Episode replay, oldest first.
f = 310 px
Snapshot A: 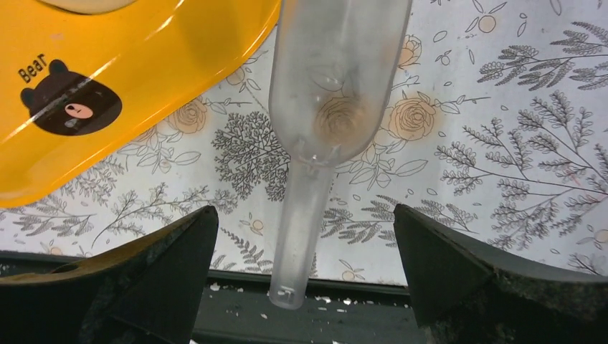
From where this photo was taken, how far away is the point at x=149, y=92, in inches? about 7.4 in
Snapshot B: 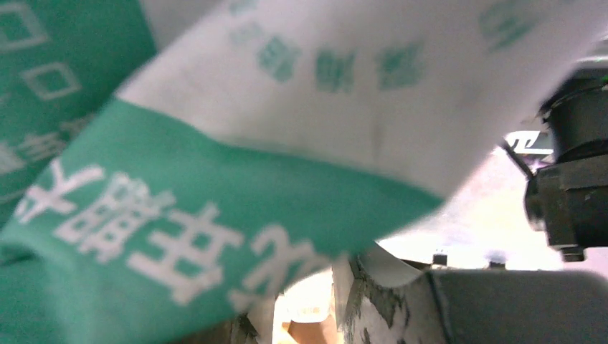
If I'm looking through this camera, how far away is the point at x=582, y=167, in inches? about 8.3 in
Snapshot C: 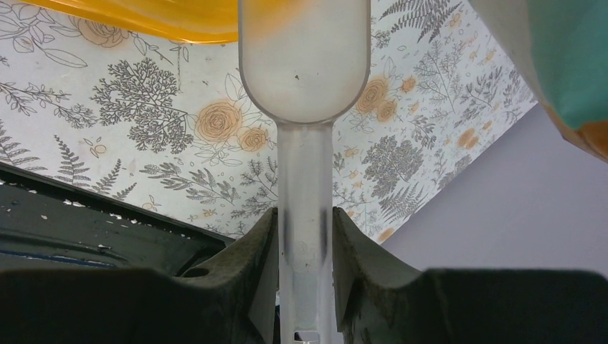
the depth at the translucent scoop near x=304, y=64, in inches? about 4.4 in
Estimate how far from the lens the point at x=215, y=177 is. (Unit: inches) about 12.0 in
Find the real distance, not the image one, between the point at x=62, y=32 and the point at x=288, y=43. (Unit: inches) about 6.1 in
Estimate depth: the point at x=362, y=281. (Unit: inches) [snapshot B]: about 2.5 in
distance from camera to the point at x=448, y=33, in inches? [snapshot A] about 7.0 in
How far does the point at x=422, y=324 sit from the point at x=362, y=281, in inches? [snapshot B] about 0.9 in
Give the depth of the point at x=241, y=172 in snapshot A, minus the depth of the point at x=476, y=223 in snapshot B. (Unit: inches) -12.1 in
